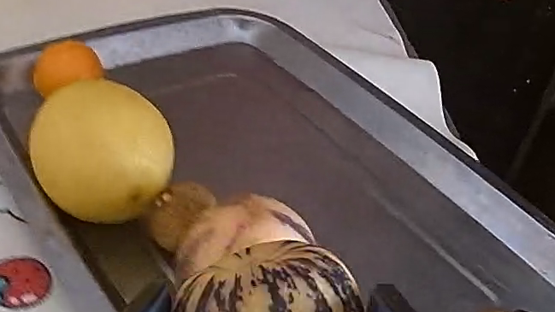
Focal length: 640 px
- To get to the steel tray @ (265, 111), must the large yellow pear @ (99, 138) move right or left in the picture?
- Right.
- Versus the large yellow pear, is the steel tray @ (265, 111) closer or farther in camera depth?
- Farther.
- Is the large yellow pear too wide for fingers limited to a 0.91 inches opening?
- Yep.
